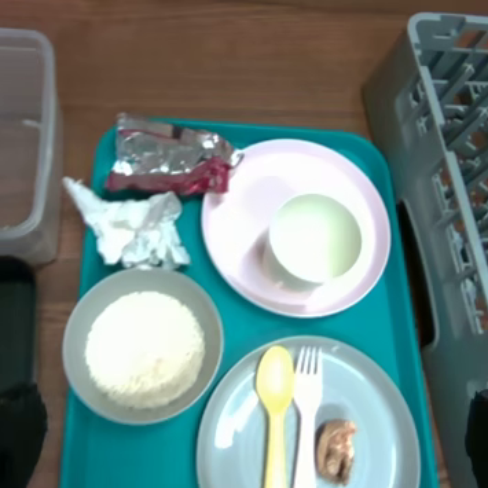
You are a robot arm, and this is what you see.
Please estimate how far the yellow spoon located at [275, 375] lies ahead of the gripper tips along its pointing axis.
Options: 7.6 cm | 13.0 cm | 38.5 cm | 22.4 cm
-> 22.4 cm
How far off is the pale grey plate located at [363, 400] from the hand's fingertips?
Options: 68.3 cm | 33.2 cm | 289.3 cm | 140.6 cm
-> 33.2 cm
Determine if the white fork located at [308, 366] is positioned left of the end effector.
Options: Yes | No
-> No
Along the approach axis, how far is the white fork located at [308, 366] ahead of the jaws?
Options: 23.9 cm | 11.5 cm | 34.4 cm | 16.6 cm
-> 23.9 cm
Give me the side offset to the yellow spoon located at [275, 375], measured from the fingertips. I need it in centimetres.
-> Right by 1.6 cm.
